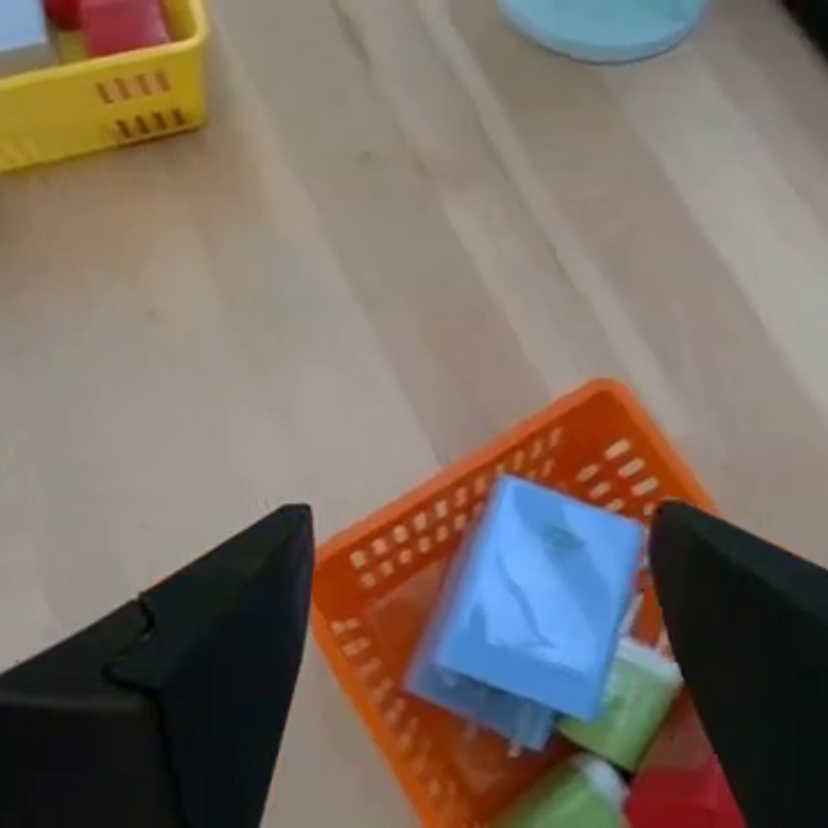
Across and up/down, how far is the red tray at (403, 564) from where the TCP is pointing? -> 1.6 cm left and 7.6 cm down.
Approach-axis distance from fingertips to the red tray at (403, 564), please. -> Looks like 11.3 cm.
